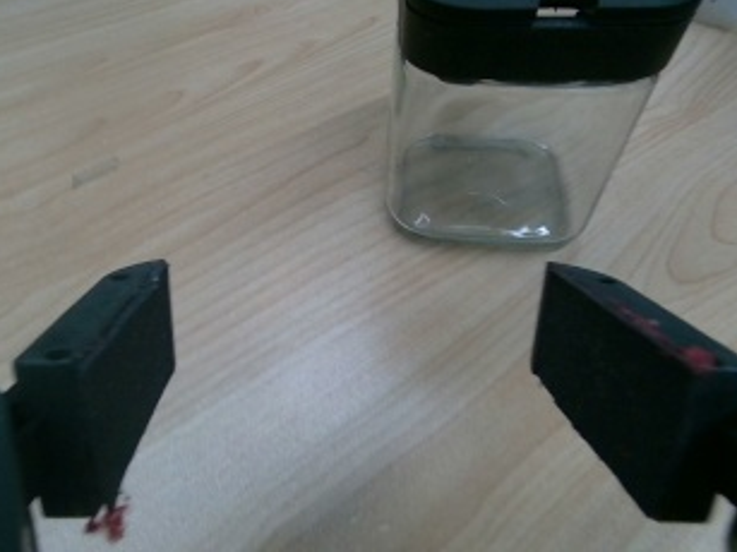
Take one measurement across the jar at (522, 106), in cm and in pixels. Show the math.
Actual size ≈ 7.1 cm
Edges: (391, 101), (638, 112)
Size in pixels = √((638 - 391)² + (112 - 101)²) = 247 px
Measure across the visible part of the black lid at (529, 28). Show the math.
Actual size ≈ 7.3 cm
Edges: (399, 28), (682, 28)
Size in pixels = 682 - 399 = 283 px
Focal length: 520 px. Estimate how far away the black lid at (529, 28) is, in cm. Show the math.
Depth = focal length · actual size / size in pixels = 520 · 7.3 / 283 = 13.4 cm
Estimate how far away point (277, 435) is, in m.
0.14
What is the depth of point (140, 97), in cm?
27.0
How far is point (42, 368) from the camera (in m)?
0.06
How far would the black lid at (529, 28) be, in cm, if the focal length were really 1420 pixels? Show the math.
Depth = focal length · actual size / size in pixels = 1420 · 7.3 / 283 = 36.6 cm
